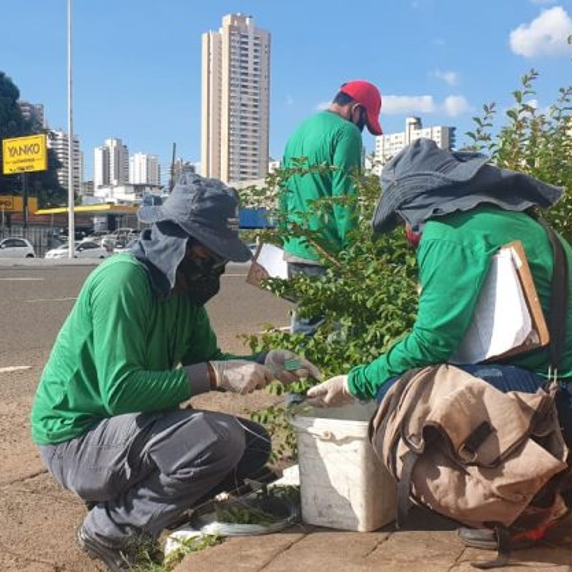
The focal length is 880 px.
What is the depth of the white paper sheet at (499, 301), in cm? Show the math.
Opposite edges: (518, 241), (472, 362)
Physical size ≈ 36.5 cm
Apparent size = √((518 - 472)² + (362 - 241)²) = 129 px
Distance from the camera = focal length × physical size / apparent size = 880 × 36.5 / 129 = 249.0 cm
